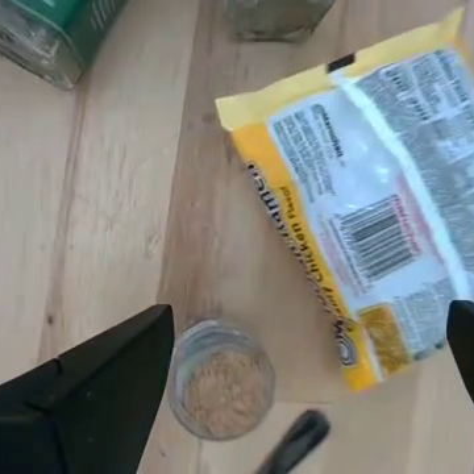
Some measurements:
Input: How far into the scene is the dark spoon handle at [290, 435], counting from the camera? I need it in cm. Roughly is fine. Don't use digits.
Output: twenty-one centimetres
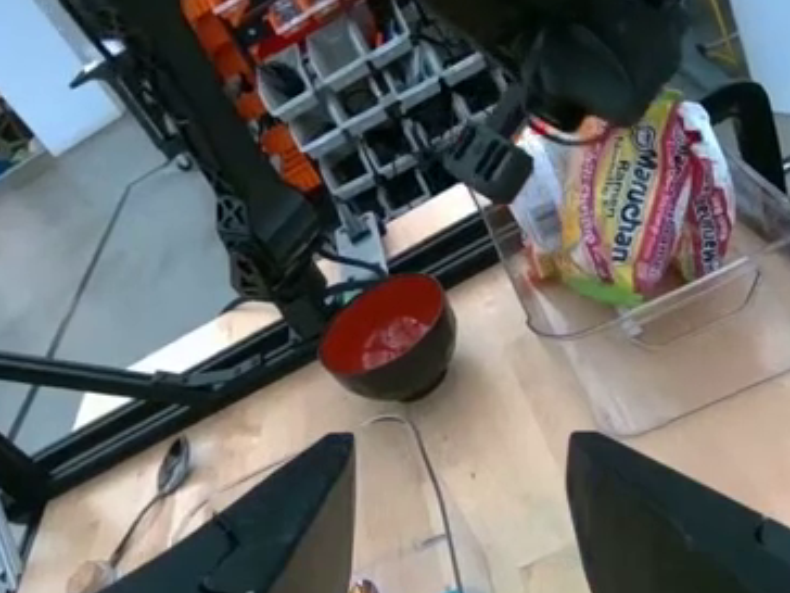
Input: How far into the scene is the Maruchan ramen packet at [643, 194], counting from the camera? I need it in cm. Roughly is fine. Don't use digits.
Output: forty-six centimetres
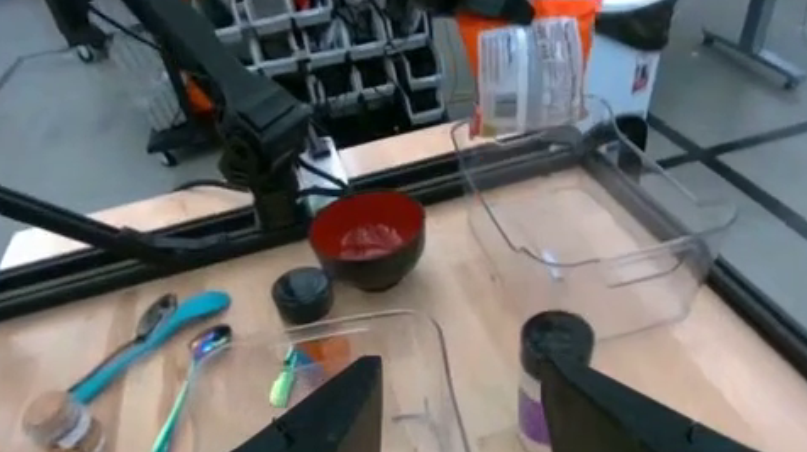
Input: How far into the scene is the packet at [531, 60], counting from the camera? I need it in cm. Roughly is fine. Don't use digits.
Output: forty-three centimetres
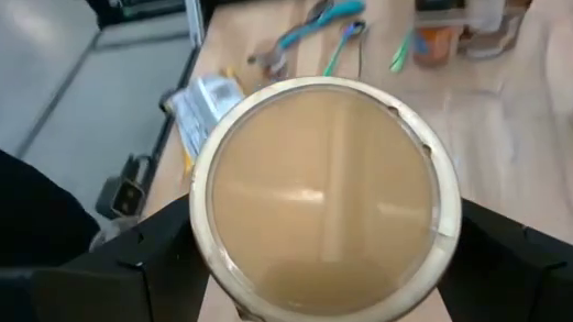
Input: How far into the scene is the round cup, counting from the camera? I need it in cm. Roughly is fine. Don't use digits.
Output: eight centimetres
